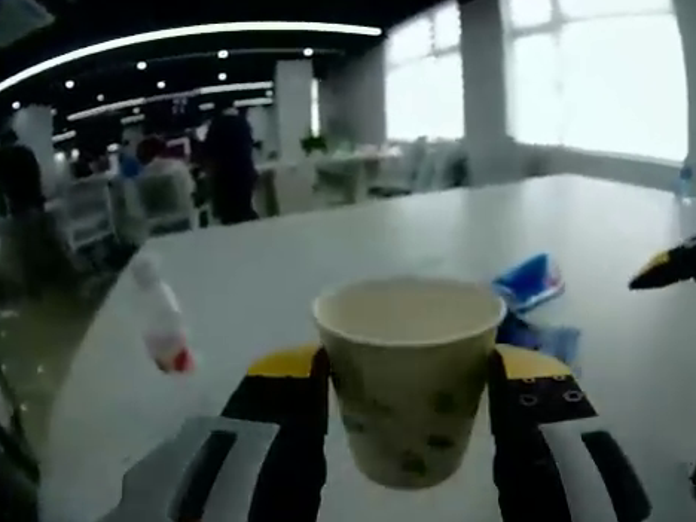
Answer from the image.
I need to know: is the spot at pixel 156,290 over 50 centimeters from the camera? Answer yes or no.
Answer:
No.
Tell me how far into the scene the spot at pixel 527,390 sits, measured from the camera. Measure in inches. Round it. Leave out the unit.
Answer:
3
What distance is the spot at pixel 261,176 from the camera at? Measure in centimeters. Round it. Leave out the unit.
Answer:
312
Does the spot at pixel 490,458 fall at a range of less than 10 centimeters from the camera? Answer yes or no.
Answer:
No.
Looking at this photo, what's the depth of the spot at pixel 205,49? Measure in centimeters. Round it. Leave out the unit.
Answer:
377
